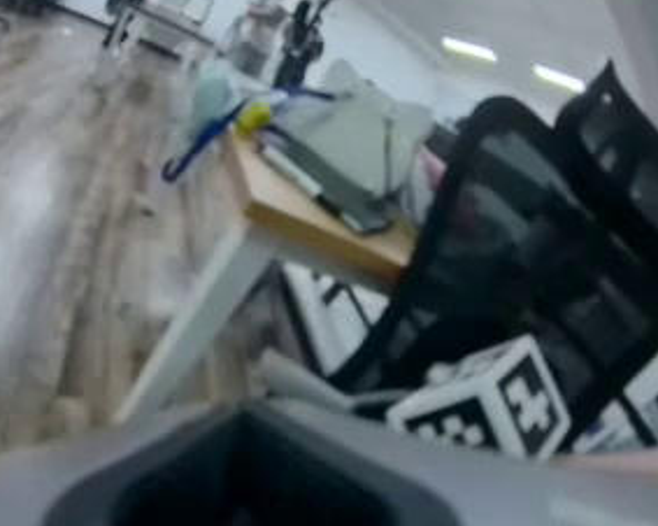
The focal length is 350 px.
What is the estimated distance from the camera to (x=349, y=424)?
10.1cm

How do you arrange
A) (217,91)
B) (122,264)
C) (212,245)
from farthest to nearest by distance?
(212,245), (122,264), (217,91)

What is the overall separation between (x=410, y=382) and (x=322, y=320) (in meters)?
1.08

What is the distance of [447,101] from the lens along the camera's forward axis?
5.46 metres

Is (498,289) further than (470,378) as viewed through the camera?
Yes

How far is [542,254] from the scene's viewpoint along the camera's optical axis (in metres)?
0.45

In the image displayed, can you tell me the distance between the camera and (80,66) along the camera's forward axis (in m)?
2.28

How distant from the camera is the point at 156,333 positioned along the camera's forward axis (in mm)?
1007

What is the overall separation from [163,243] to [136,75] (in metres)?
2.76

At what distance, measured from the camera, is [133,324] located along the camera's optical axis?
0.97 m

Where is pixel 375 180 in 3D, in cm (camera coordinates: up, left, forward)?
(13.4, -7.9, 57.8)

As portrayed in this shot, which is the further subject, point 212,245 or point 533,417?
point 212,245

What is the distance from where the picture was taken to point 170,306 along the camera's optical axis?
1.13 metres

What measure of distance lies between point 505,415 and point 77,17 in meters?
5.97

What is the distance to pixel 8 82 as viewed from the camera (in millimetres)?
1432

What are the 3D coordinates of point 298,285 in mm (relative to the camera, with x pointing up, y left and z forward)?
(-104, 137, 1630)

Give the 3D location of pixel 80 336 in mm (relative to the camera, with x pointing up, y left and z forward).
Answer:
(-224, 681, 809)

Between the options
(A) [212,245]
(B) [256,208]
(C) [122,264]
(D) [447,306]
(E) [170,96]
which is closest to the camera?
(B) [256,208]

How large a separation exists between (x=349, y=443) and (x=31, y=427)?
0.87m

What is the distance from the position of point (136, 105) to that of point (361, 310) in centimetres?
228.2

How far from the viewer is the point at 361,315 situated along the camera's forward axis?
5.537ft

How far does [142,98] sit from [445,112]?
4.73 m

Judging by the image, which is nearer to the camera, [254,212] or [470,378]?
[470,378]
